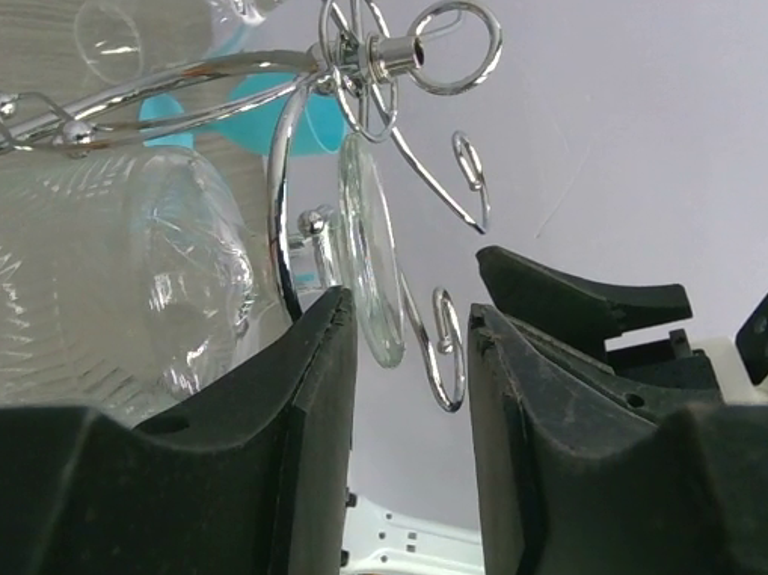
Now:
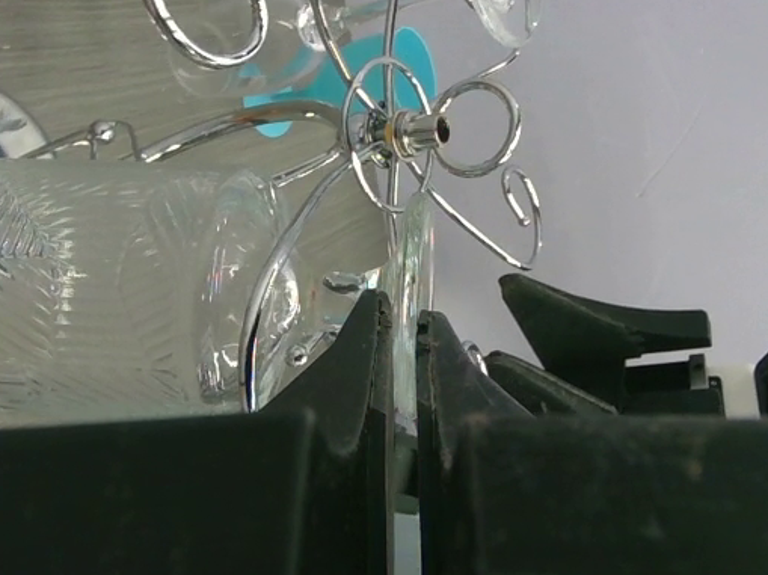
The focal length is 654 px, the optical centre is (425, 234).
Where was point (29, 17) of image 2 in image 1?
out of view
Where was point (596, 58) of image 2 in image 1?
[491, 104]
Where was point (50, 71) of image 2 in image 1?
out of view
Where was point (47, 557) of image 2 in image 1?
on the gripper
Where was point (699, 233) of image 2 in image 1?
[593, 268]
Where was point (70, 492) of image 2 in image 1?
on the gripper
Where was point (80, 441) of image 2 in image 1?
on the gripper
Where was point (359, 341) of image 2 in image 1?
on the gripper
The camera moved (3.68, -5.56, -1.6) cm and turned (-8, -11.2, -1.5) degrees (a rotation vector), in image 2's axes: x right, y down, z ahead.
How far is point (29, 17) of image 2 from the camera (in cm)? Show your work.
Match in image 1: out of view, so can't triangulate
Depth by eye: about 44.1 cm
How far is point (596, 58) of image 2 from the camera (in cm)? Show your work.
Match in image 1: (491, 104)
Lens distortion: small
Corrected for the turn = (491, 104) rotated by (8, 11.2, 1.5) degrees = (635, 1)
Shift in y = 1 - 58 = -57 px
Pixels from centre = 1 - 234 = -233 px
Depth = (focal length * move down - pixels from centre * move ahead) / shift = (654 * (-5.56) - (-233) * (-1.6)) / (-57) = (-3636.24 - 372.8) / (-57) = -4009.04 / (-57) = 70.3 cm
